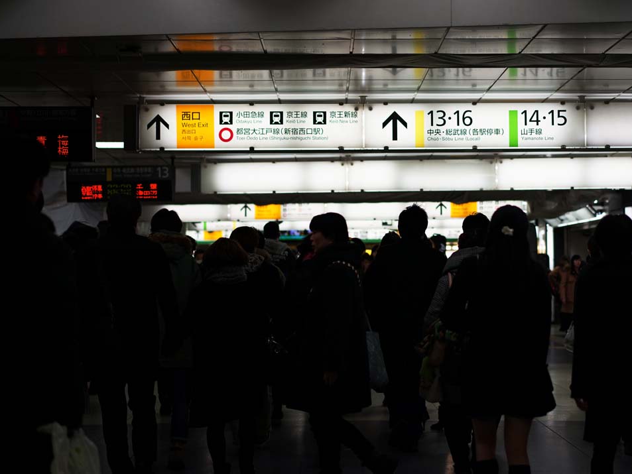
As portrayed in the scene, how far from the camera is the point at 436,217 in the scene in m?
22.7

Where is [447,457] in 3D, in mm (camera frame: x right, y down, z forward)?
(996, 1661, 6109)

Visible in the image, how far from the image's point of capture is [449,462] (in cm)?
593

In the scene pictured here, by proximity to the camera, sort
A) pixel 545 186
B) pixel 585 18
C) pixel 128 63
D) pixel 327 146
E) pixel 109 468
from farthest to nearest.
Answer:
pixel 545 186 → pixel 327 146 → pixel 128 63 → pixel 585 18 → pixel 109 468

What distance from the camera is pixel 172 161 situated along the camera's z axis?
13.2 m

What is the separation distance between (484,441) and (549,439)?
3091 mm

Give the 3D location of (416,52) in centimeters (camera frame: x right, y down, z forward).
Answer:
(98, -180, 789)

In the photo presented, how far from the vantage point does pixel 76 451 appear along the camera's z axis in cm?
246

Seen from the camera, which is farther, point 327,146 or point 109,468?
point 327,146

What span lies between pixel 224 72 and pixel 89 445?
21.5ft

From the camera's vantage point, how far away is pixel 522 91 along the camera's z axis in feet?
32.5

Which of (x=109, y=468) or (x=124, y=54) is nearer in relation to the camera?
(x=109, y=468)

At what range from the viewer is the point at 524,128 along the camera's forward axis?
9.84 m

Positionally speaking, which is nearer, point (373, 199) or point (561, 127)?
point (561, 127)

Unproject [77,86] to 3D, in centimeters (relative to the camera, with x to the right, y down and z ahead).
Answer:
(-276, -175, 943)

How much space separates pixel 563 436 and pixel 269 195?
454 inches

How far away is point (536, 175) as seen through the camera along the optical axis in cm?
1328

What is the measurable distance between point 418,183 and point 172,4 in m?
7.15

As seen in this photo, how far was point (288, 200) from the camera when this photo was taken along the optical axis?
1793 cm

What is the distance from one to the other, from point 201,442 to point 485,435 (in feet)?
11.4

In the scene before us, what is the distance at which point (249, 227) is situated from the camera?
21.4 feet

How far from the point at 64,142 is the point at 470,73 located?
16.0 feet

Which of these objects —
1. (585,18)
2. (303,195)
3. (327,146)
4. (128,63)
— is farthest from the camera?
(303,195)
